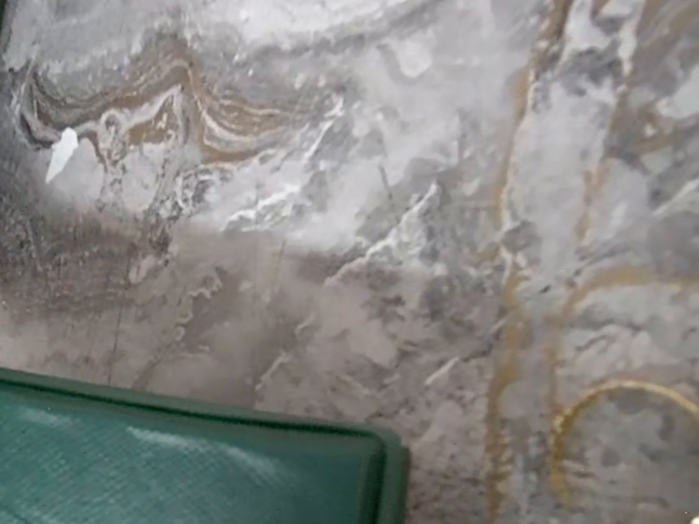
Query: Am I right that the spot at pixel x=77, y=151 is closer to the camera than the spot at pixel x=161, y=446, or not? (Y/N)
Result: N.
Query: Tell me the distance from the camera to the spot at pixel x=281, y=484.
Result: About 3.5 inches.
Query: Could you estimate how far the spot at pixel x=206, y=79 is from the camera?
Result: About 6.0 inches.
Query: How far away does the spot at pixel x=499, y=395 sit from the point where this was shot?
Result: About 4.6 inches.
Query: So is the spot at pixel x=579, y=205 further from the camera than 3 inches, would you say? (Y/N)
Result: Y.
